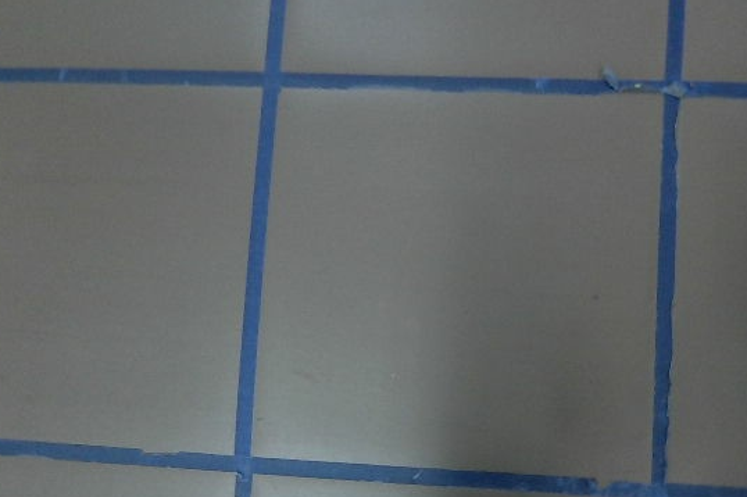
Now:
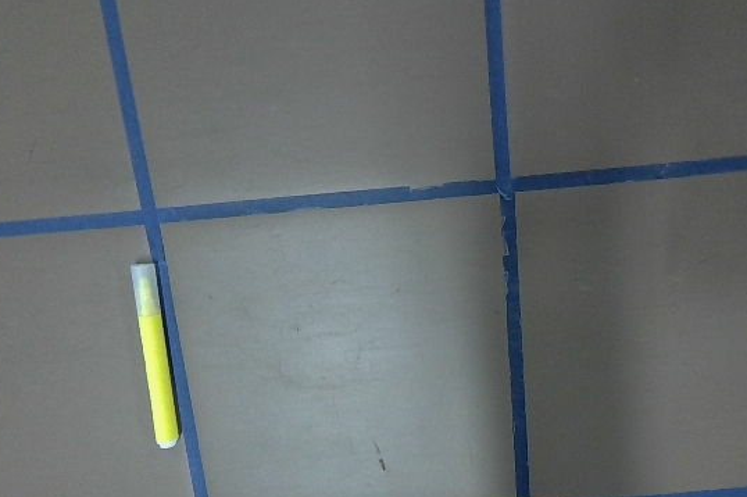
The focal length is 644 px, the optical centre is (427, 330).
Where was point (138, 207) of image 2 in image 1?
out of view
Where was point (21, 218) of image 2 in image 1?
out of view
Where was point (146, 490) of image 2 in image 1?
out of view
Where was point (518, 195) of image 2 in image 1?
[256, 477]
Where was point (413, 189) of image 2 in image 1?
[145, 453]
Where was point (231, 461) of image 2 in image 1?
out of view
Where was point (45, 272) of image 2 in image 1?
out of view
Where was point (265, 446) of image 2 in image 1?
out of view
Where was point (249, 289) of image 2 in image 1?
out of view
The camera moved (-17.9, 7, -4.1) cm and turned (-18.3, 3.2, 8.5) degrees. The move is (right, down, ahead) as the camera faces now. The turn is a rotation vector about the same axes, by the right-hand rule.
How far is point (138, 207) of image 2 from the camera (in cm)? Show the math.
In image 1: out of view, so can't triangulate
Depth ~ 43.4 cm
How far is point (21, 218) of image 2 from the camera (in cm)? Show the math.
In image 1: out of view, so can't triangulate
Depth ~ 43.7 cm
